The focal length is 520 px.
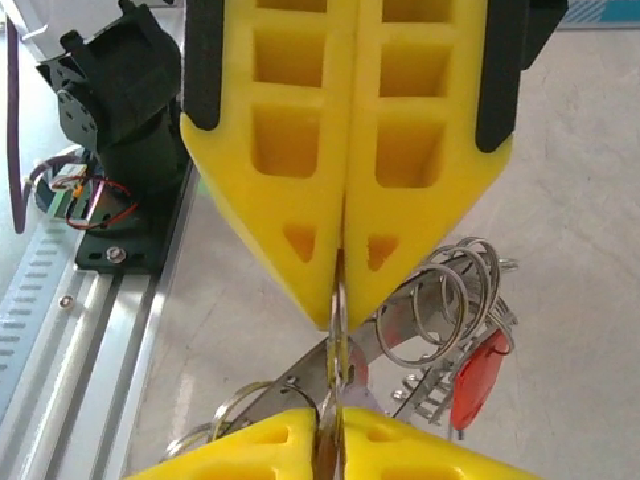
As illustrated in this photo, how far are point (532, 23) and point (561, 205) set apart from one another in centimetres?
33.4

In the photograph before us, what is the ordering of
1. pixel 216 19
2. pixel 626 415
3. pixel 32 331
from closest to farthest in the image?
pixel 216 19, pixel 626 415, pixel 32 331

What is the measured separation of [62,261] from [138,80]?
162 mm

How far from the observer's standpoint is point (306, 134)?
0.265 feet

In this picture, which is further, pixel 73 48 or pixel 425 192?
pixel 73 48

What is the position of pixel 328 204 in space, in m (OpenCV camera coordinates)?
(0.001, -0.005, 0.079)

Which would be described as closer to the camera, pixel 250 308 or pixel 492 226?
pixel 250 308

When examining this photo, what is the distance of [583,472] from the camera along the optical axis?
0.980 feet

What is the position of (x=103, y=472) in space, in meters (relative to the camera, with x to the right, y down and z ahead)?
(-0.132, 0.142, 0.314)

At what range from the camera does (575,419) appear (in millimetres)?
317

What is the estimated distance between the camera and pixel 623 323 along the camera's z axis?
354mm

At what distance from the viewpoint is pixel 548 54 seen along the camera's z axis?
543mm

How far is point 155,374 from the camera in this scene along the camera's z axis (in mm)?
350

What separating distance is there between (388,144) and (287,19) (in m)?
0.02

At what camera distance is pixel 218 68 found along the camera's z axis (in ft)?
0.25

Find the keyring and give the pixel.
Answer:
(433, 306)

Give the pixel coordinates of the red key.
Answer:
[481, 378]

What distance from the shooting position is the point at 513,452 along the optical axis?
1.010ft

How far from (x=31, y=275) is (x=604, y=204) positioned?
0.46m
